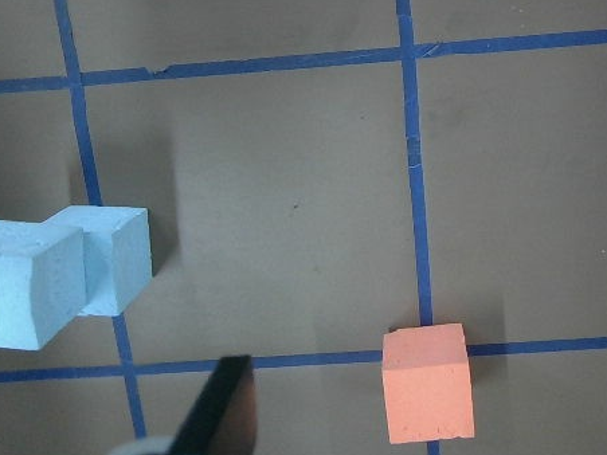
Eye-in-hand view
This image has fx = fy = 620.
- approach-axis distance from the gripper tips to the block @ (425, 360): 269 mm
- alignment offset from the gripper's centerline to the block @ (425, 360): right by 9 mm and down by 127 mm
